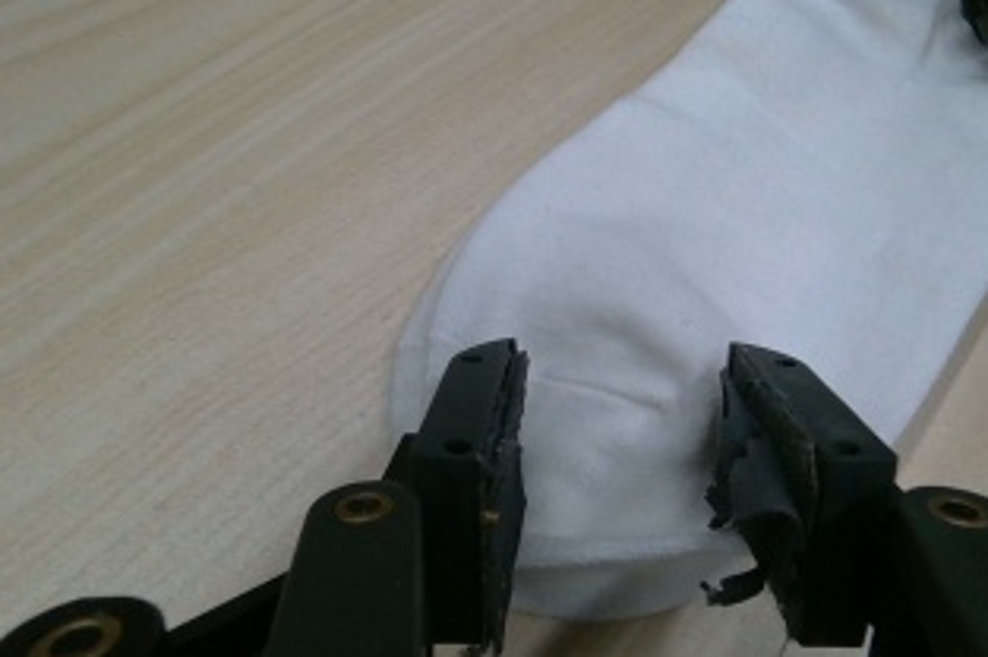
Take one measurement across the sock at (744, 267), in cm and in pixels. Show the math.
Actual size: about 8.4 cm
Edge pixels: (607, 110), (896, 441)
Size in pixels = sqrt((896 - 607)^2 + (441 - 110)^2) = 439 px
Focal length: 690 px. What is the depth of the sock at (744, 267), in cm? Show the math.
Distance = focal length * actual size / size in pixels = 690 * 8.4 / 439 = 13.2 cm
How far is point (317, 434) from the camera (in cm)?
11.3
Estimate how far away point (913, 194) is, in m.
0.148
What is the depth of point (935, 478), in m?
0.122
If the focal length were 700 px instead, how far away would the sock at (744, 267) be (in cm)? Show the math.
Distance = focal length * actual size / size in pixels = 700 * 8.4 / 439 = 13.4 cm
